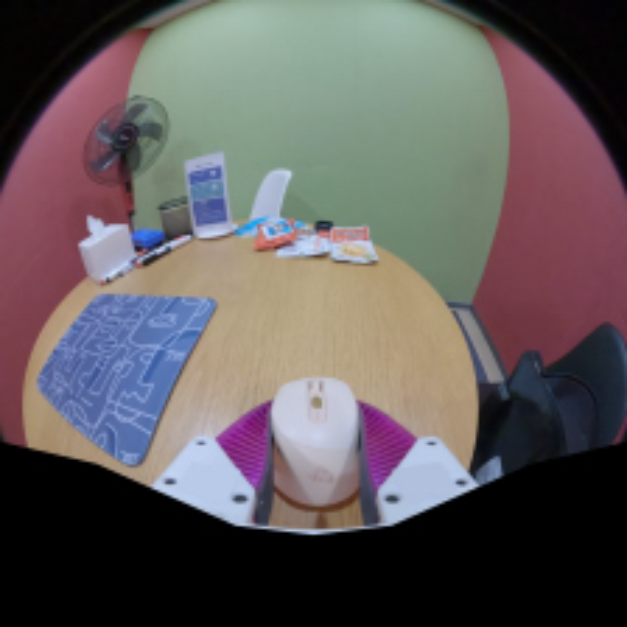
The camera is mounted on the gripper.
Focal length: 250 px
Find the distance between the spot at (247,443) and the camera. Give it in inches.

4.0 inches

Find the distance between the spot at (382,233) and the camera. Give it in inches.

50.3 inches

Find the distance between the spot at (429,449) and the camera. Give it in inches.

3.5 inches

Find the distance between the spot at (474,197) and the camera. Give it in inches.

41.1 inches

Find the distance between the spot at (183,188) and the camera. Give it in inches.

45.5 inches

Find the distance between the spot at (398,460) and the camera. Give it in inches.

3.4 inches

